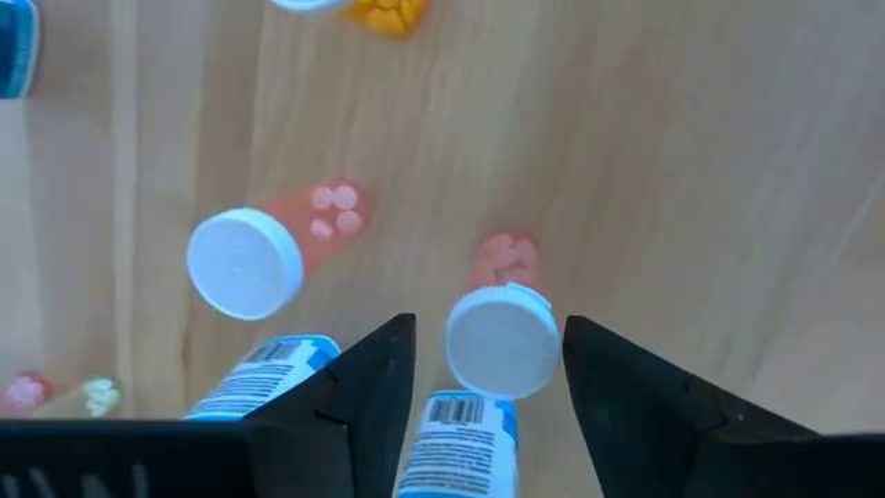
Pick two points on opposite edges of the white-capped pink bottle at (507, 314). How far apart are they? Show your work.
Real size ≈ 2.3 cm
Edges: (449, 320), (551, 311)
Apparent size = √((551 − 449)² + (320 − 311)²) = 102 px
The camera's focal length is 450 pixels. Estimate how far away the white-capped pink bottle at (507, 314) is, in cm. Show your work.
Depth = focal length × real size / apparent size = 450 × 2.3 / 102 = 10.1 cm
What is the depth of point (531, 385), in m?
0.105
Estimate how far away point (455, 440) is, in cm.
15.0
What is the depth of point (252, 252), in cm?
10.6
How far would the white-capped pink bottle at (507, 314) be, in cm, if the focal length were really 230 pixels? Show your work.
Depth = focal length × real size / apparent size = 230 × 2.3 / 102 = 5.2 cm
